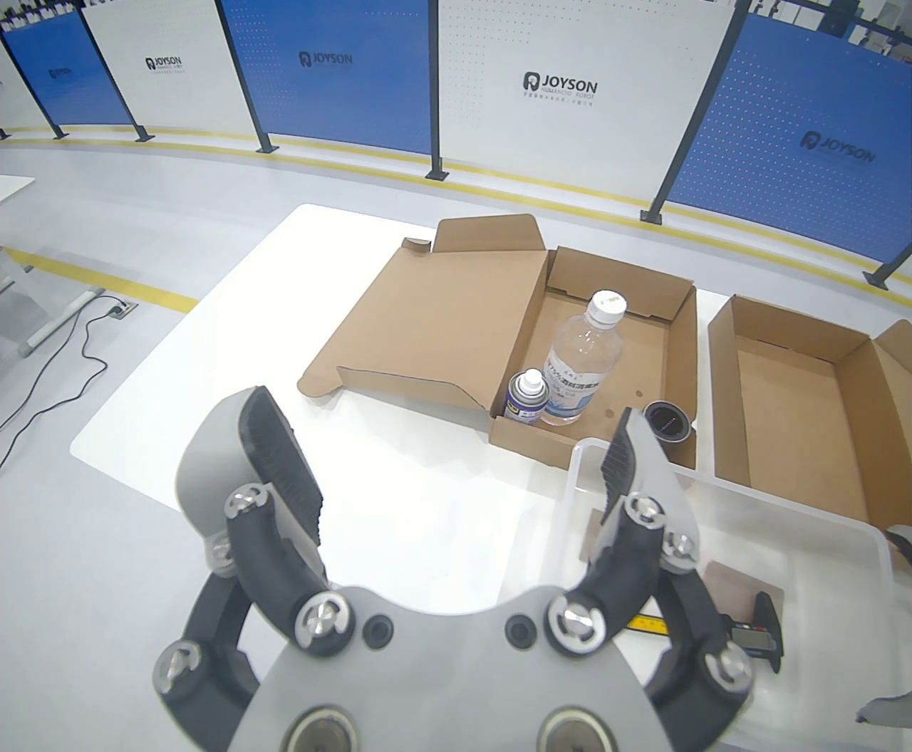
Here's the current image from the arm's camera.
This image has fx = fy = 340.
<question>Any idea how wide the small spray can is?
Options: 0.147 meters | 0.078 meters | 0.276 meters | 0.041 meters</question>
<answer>0.041 meters</answer>
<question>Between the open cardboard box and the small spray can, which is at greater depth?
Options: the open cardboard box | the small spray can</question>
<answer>the open cardboard box</answer>
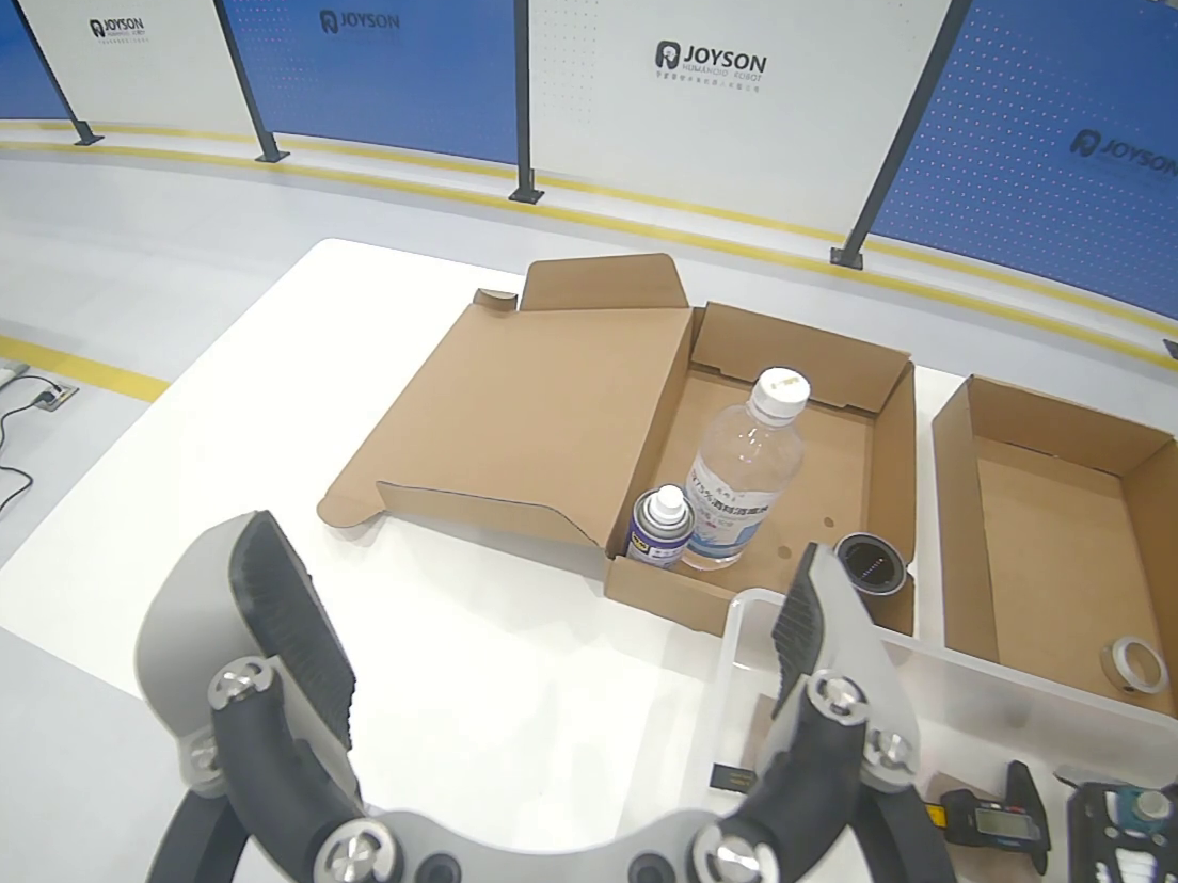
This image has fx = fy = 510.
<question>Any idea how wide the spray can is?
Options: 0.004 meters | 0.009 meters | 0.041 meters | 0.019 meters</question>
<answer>0.041 meters</answer>
